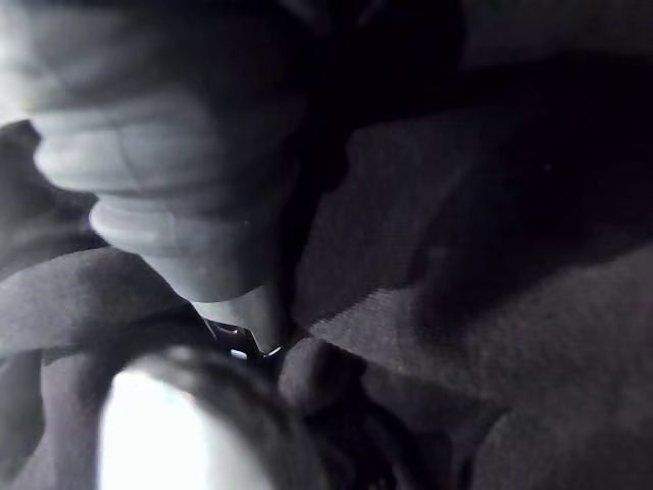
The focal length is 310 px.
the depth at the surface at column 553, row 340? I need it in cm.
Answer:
7.4cm
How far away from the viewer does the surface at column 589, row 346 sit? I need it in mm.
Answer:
73mm
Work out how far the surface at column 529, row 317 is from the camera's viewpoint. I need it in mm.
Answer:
76mm
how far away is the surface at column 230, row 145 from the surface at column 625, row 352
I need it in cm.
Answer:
10.3cm
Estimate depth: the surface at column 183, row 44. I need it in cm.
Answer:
6.6cm
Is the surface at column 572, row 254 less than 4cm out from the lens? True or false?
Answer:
False
